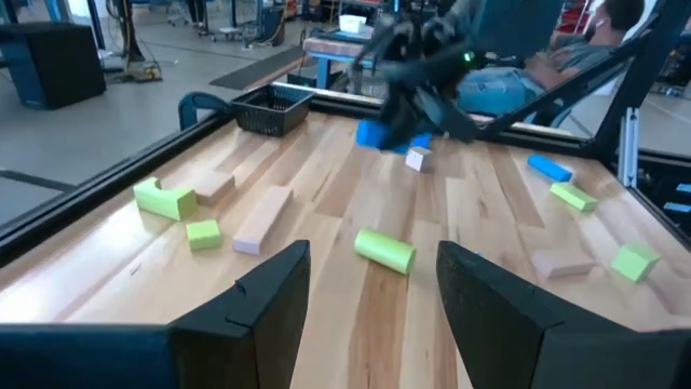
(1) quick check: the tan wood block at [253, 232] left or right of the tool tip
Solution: left
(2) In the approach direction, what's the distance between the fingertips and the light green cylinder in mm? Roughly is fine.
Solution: 233
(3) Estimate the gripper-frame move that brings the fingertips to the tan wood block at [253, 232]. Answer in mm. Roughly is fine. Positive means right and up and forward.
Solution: (-115, -112, 251)
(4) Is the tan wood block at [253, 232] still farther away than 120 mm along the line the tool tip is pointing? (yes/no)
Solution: Yes
